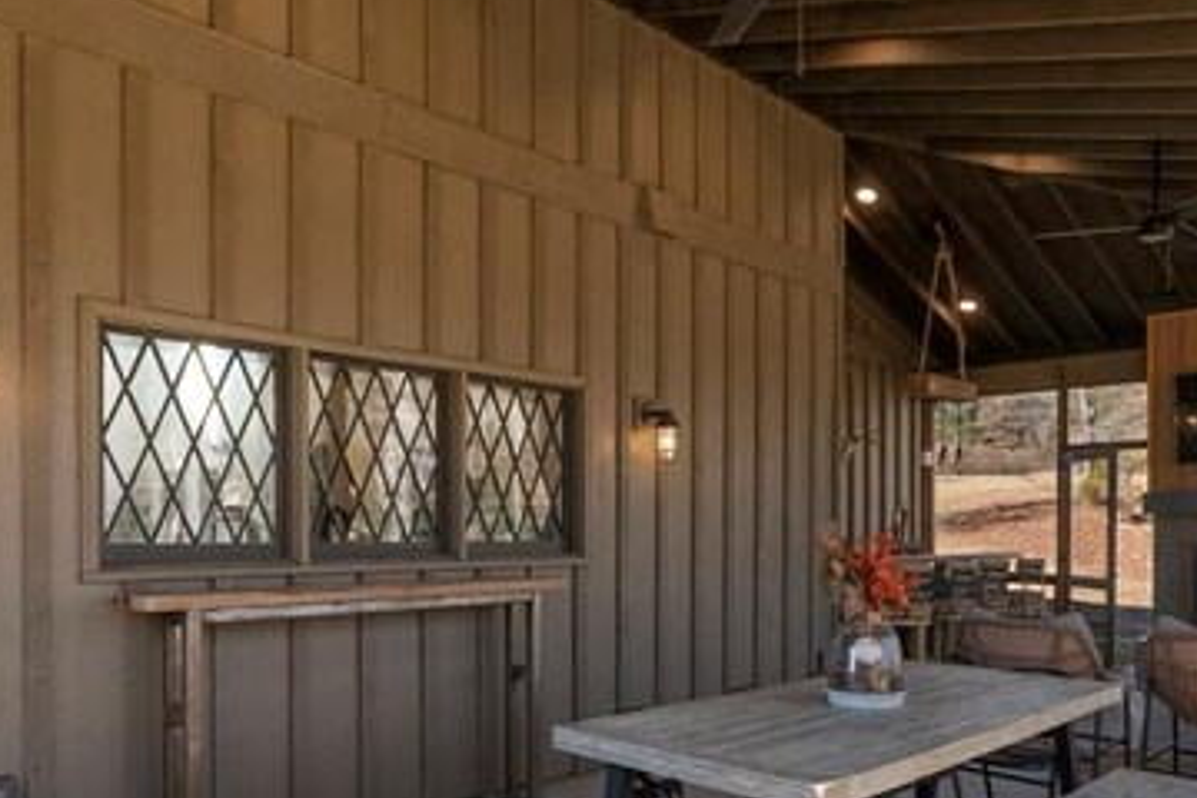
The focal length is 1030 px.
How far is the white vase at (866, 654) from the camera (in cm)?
349.0
